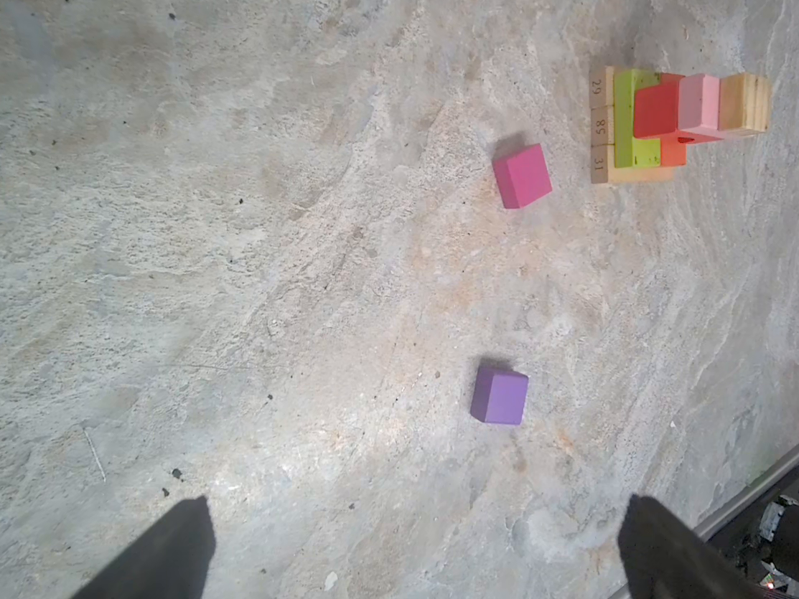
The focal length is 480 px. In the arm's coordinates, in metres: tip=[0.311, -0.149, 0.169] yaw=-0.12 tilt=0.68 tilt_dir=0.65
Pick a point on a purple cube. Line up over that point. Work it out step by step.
Purple cube: at (501, 387)
Spot straight below the gripper: (244, 356)
Gap right in the picture ≈ 0.147 m
Gap up in the picture ≈ -0.033 m
Picture right, in the arm's axes = (cos(yaw), sin(yaw)) = (cos(-0.12), sin(-0.12)) = (0.993, -0.120)
Picture up, in the arm's axes = (-sin(yaw), cos(yaw)) = (0.120, 0.993)
Move = gap right · picture right + gap up · picture up = 0.147 · (0.993, -0.120) + (-0.033) · (0.120, 0.993) = (0.142, -0.050) m
Target = tip + move = (0.311, -0.149) + (0.142, -0.050) = (0.453, -0.199) m
Distance to move = √(0.142² + (-0.050)²) = 0.151 m
Lined up before moving (within 0.02 m)? 0.151 ≥ 0.02, so no
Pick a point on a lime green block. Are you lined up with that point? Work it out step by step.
Lime green block: at (635, 151)
Spot straight below the gripper: (244, 356)
Gap right in the picture ≈ 0.246 m
Gap up in the picture ≈ 0.107 m
Picture right, in the arm's axes = (cos(yaw), sin(yaw)) = (cos(-0.12), sin(-0.12)) = (0.993, -0.120)
Picture up, in the arm's axes = (-sin(yaw), cos(yaw)) = (0.120, 0.993)
Move = gap right · picture right + gap up · picture up = 0.246 · (0.993, -0.120) + 0.107 · (0.120, 0.993) = (0.257, 0.077) m
Target = tip + move = (0.311, -0.149) + (0.257, 0.077) = (0.568, -0.072) m
Distance to move = √(0.257² + 0.077²) = 0.268 m
Lined up (within 0.02 m)? 0.268 ≥ 0.02, so no
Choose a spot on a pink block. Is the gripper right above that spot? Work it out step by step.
Pink block: at (697, 109)
Spot straight below the gripper: (244, 356)
Gap right in the picture ≈ 0.243 m
Gap up in the picture ≈ 0.124 m
Picture right, in the arm's axes = (cos(yaw), sin(yaw)) = (cos(-0.12), sin(-0.12)) = (0.993, -0.120)
Picture up, in the arm's axes = (-sin(yaw), cos(yaw)) = (0.120, 0.993)
Move = gap right · picture right + gap up · picture up = 0.243 · (0.993, -0.120) + 0.124 · (0.120, 0.993) = (0.256, 0.094) m
Target = tip + move = (0.311, -0.149) + (0.256, 0.094) = (0.567, -0.055) m
Distance to move = √(0.256² + 0.094²) = 0.273 m
Lined up (within 0.02 m)? 0.273 ≥ 0.02, so no
